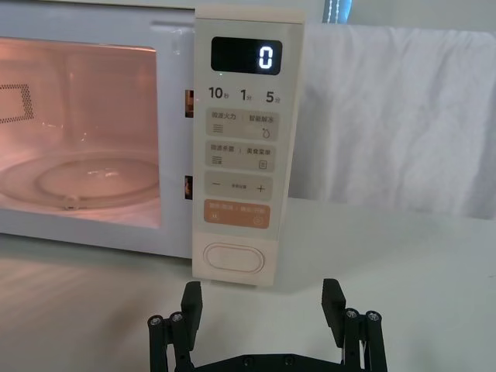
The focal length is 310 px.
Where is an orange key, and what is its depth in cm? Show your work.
Location: (236, 215)
Edge pixels: (204, 210), (269, 217)
Span in pixels = sqrt((269 - 204)^2 + (217 - 210)^2) = 65 px
Real span: about 5.8 cm
Depth = focal length * real span / span in pixels = 310 * 5.8 / 65 = 27.7 cm
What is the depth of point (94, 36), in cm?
23.4
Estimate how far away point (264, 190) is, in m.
0.26
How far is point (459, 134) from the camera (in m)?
0.55
